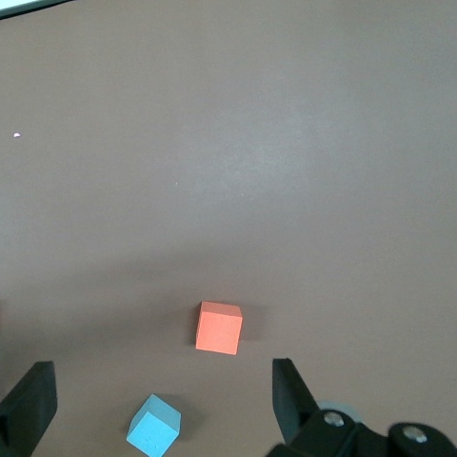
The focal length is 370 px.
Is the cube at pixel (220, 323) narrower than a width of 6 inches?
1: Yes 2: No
1
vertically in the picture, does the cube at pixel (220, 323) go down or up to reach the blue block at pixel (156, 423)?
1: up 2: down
2
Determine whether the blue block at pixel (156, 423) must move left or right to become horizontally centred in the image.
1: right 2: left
1
